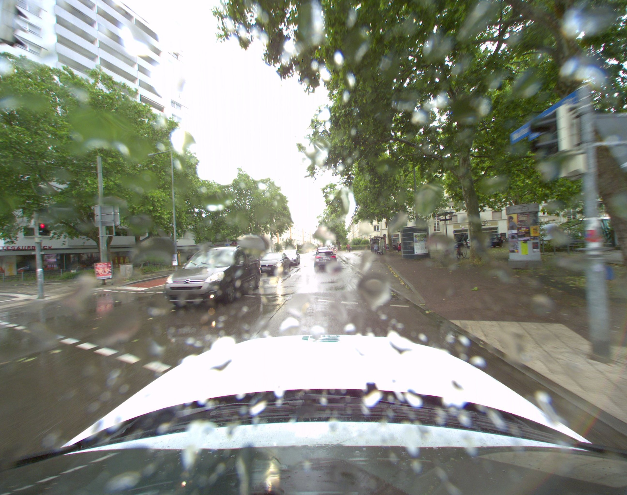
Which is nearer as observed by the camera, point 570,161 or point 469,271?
point 570,161

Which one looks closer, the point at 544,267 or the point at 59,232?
the point at 544,267

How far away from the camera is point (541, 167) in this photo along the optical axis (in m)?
3.29

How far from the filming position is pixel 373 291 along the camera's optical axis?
8.06 meters

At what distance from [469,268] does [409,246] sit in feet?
27.1

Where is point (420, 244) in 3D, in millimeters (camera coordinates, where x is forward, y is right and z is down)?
(19118, 8382, -160)

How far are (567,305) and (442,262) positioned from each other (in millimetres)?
10566

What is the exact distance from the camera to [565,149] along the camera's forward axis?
318 centimetres

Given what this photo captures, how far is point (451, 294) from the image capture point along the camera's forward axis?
21.5 ft

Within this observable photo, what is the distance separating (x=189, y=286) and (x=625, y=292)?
1072cm

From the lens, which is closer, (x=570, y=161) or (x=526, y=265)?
(x=570, y=161)

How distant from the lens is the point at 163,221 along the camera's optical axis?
2215 centimetres

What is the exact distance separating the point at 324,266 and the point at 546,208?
17.2 meters

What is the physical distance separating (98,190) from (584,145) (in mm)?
24337

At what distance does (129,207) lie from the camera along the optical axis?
20537 mm

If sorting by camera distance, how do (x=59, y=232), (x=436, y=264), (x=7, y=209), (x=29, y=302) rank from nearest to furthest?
(x=29, y=302) < (x=436, y=264) < (x=7, y=209) < (x=59, y=232)

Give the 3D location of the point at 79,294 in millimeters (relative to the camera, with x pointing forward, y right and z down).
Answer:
(10673, -10844, 2150)

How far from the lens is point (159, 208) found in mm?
21587

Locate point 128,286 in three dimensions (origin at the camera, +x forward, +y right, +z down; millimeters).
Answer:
(12297, -9951, 2103)

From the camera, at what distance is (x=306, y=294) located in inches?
298

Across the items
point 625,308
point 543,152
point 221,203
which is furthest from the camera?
point 221,203

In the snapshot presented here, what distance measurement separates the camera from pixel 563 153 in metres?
3.16

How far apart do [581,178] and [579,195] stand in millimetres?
205
